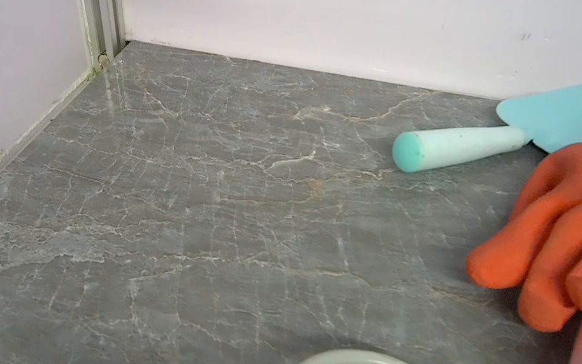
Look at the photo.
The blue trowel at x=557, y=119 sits 38.2 centimeters from the camera.
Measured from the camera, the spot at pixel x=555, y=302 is 23.2 centimeters away.
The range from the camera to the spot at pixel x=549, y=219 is 26.7 centimeters.
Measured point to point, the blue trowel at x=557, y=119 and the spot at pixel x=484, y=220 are 12.2 centimeters apart.
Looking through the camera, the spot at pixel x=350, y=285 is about 25.9 centimeters away.
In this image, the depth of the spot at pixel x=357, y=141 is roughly 35.9 centimeters.
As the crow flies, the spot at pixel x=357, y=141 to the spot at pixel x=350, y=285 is 13.2 centimeters.
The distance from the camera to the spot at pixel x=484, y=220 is 31.2 centimeters.
